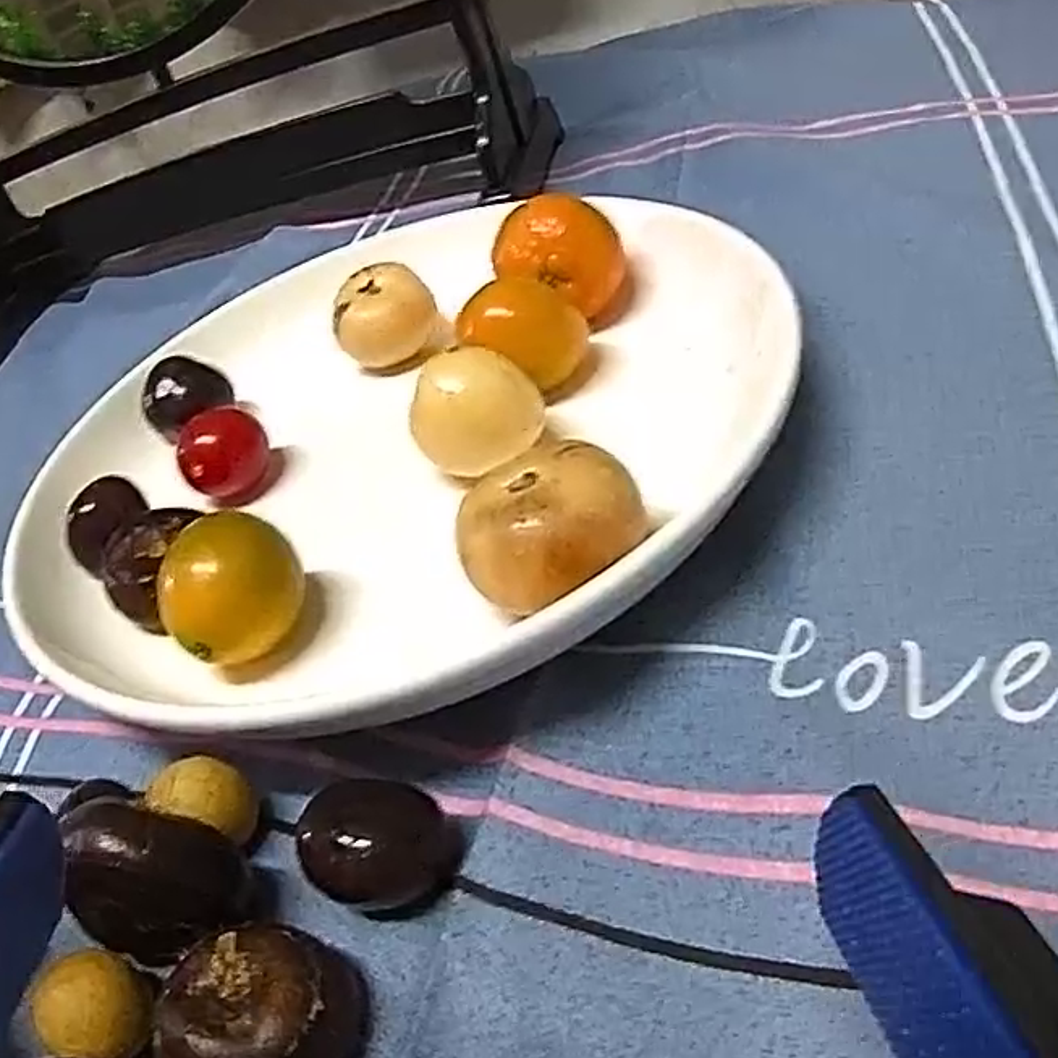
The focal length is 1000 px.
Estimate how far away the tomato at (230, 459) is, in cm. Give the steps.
Real size ~ 3.3 cm
Opposite edges: (189, 418), (259, 488)
Apparent size = sqrt((259 - 189)**2 + (488 - 418)**2) = 99 px
Depth = focal length * real size / apparent size = 1000 * 3.3 / 99 = 33.3 cm
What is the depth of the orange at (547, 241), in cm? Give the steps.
Real size ~ 4.5 cm
Opposite edges: (503, 220), (624, 277)
Apparent size = sqrt((624 - 503)**2 + (277 - 220)**2) = 134 px
Depth = focal length * real size / apparent size = 1000 * 4.5 / 134 = 33.6 cm
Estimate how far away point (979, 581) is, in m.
0.20
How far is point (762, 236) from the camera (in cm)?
33.8
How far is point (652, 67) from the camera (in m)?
0.51
